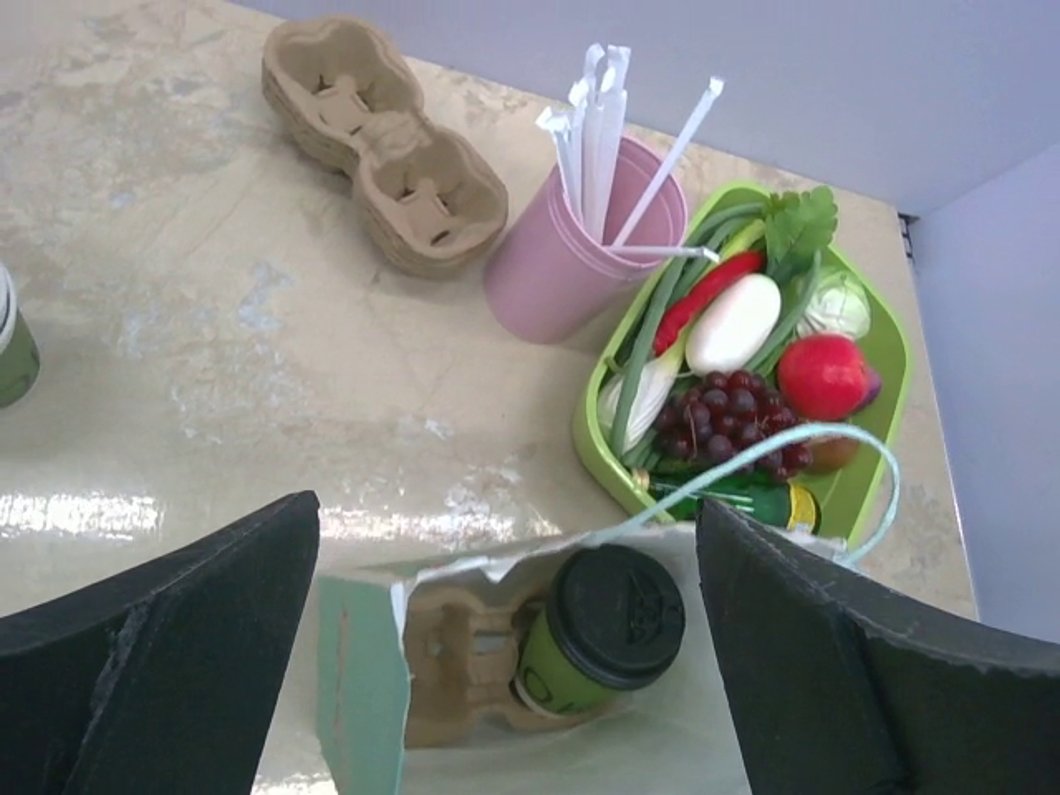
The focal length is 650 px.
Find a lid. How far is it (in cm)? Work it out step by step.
Pixel: (616, 608)
Endpoints: (567, 564), (668, 665)
Apparent size = sqrt((668 - 567)**2 + (665 - 564)**2) = 143 px
Actual size ~ 8.2 cm
Distance = focal length * actual size / apparent size = 650 * 8.2 / 143 = 37.3 cm
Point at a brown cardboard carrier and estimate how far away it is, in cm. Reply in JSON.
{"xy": [340, 86], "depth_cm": 52.4}
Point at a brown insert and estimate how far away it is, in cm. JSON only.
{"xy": [461, 641], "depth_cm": 43.7}
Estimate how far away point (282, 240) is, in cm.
50.5
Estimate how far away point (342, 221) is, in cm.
52.9
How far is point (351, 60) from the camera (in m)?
0.516
